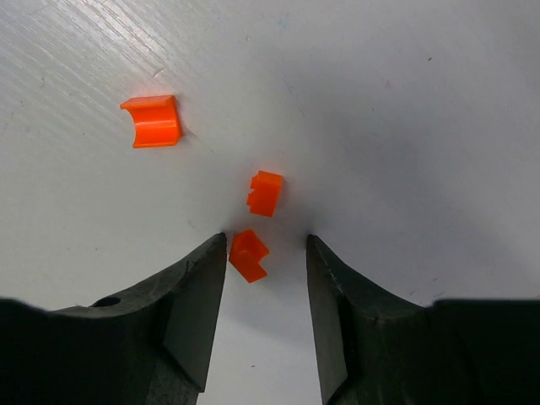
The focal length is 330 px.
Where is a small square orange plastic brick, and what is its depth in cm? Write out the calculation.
Position in the image: (267, 183)
Endpoints: (259, 214), (269, 172)
Size in the image = sqrt((269 - 259)**2 + (214 - 172)**2) = 43 px
Actual size ~ 1.7 cm
Distance = focal length * actual size / size in the image = 330 * 1.7 / 43 = 13.0 cm
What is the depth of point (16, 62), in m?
0.112
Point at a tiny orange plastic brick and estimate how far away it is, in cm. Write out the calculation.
Position in the image: (154, 114)
Endpoints: (146, 97), (156, 146)
Size in the image = sqrt((156 - 146)**2 + (146 - 97)**2) = 50 px
Actual size ~ 1.7 cm
Distance = focal length * actual size / size in the image = 330 * 1.7 / 50 = 11.2 cm
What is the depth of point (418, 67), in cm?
10.8
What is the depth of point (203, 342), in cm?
10.7
